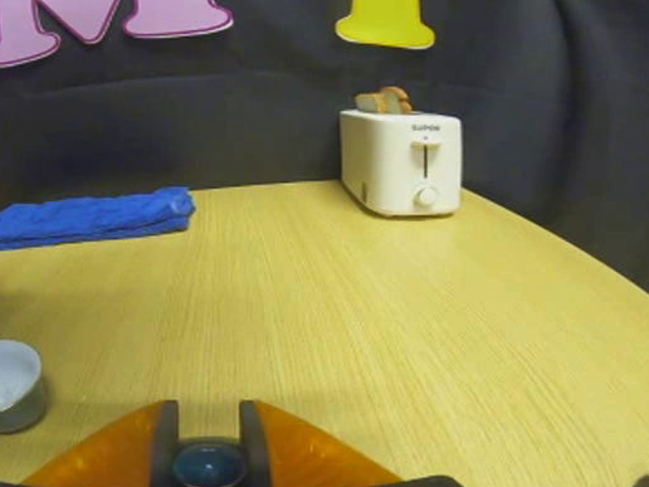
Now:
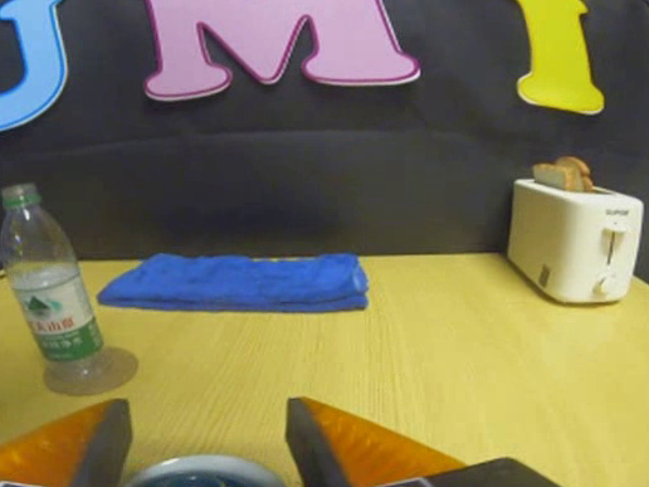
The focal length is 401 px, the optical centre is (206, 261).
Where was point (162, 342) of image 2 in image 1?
[5, 275]
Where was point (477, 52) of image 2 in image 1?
[295, 0]
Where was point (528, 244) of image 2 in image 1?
[353, 166]
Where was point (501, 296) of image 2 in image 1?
[324, 213]
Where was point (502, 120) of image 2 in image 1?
[322, 57]
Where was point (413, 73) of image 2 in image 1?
[226, 22]
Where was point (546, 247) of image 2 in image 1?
[362, 165]
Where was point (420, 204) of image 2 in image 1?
[245, 139]
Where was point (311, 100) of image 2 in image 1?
[134, 54]
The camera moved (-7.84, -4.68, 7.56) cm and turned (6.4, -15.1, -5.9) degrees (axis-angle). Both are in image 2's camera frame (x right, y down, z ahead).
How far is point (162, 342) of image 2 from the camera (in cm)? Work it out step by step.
In image 1: (5, 275)
Lens distortion: too large to triangulate
Estimated depth ≈ 44.5 cm
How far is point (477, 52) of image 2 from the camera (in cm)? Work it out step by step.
In image 1: (295, 0)
Lens distortion: too large to triangulate
Estimated depth ≈ 42.1 cm
